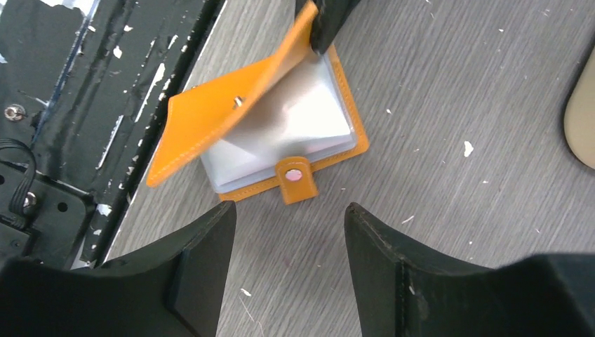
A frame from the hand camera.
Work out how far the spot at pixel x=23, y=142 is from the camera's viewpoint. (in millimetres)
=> 187 mm.
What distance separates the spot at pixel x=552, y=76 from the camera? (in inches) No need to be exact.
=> I'd estimate 8 in.
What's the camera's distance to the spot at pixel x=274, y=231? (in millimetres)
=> Roughly 208 mm from the viewpoint.
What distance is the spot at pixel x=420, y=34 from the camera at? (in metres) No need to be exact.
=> Its depth is about 0.20 m.
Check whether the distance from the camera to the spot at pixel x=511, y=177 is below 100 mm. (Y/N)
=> N
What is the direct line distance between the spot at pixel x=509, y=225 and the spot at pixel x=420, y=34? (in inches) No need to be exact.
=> About 6 in apart.
